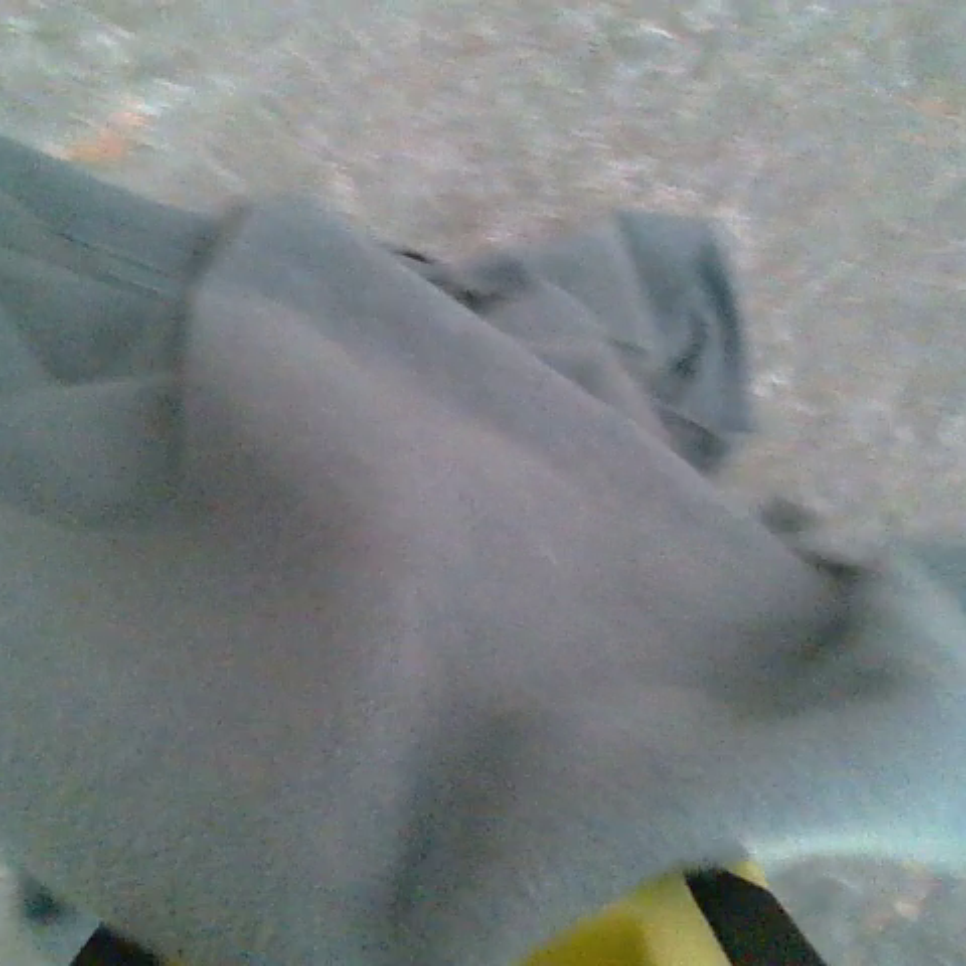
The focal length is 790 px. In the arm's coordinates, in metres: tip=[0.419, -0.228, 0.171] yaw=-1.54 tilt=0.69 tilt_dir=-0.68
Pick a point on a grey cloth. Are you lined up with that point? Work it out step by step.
Grey cloth: at (292, 562)
Spot straight below the gripper: (200, 629)
Error right in the image ~ 0.010 m
Error up in the image ~ 0.022 m
Image right, in the arm's axes = (cos(yaw), sin(yaw)) = (cos(-1.54), sin(-1.54)) = (0.031, -1.000)
Image up, in the arm's axes = (-sin(yaw), cos(yaw)) = (1.000, 0.031)
Move = error right * image right + error up * image up = 0.010 * (0.031, -1.000) + 0.022 * (1.000, 0.031) = (0.022, -0.009) m
Goal = tip + move = (0.419, -0.228) + (0.022, -0.009) = (0.441, -0.237) m
Length of the move = sqrt(0.022**2 + (-0.009)**2) = 0.024 m
Lined up (within 0.02 m)? 0.024 >= 0.02, so no
